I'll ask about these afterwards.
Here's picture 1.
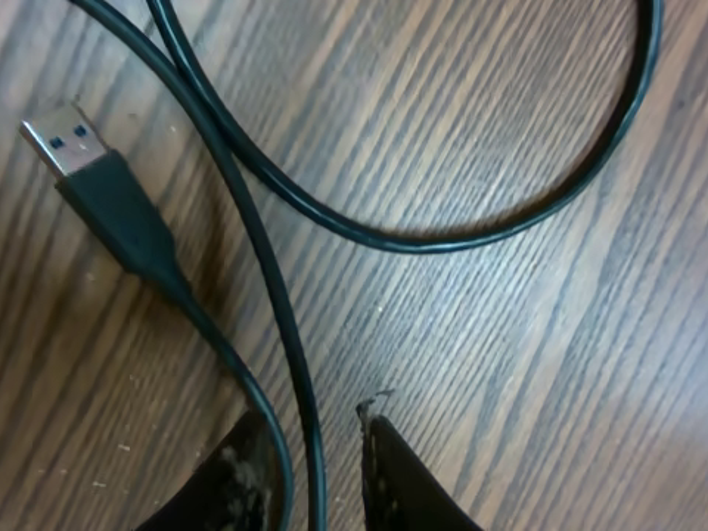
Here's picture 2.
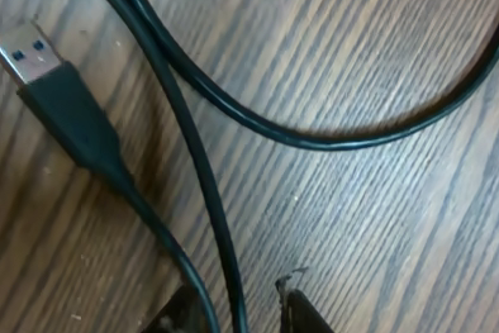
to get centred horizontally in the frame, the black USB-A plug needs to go right.
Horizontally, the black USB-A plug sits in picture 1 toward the left.
